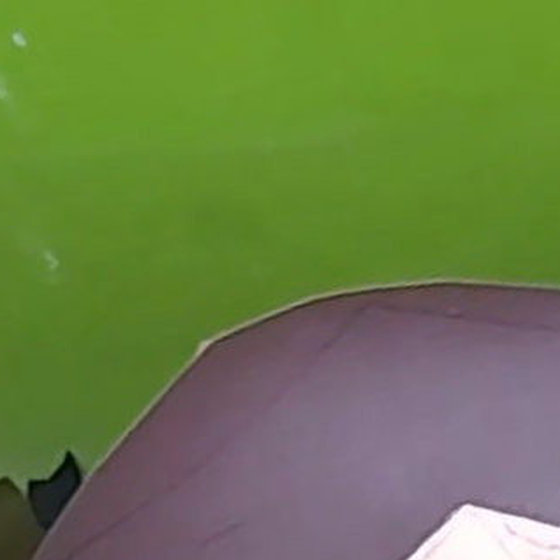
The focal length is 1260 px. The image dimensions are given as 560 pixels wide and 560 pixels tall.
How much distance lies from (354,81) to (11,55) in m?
0.299

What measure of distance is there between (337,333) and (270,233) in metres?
0.938

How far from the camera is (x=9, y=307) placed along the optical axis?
4.591ft

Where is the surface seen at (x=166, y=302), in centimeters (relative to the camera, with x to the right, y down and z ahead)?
(-11.8, 2.4, 135.8)

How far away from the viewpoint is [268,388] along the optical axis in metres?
0.332

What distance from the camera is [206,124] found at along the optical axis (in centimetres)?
118.1

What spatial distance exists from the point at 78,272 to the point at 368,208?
1.081 feet

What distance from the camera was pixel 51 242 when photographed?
132.7 cm

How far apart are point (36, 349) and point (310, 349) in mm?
1139

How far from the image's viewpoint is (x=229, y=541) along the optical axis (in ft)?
1.087

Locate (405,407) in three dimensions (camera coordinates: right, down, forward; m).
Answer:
(0.033, 0.034, 0.334)

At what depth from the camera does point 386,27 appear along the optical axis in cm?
109.4

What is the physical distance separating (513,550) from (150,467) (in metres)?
0.099

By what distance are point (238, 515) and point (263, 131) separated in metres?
0.868

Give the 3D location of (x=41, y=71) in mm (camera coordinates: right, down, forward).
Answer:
(-209, -184, 1153)

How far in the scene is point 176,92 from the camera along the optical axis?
115.8 cm

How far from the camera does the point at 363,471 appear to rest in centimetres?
33.4

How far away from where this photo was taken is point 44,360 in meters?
1.446
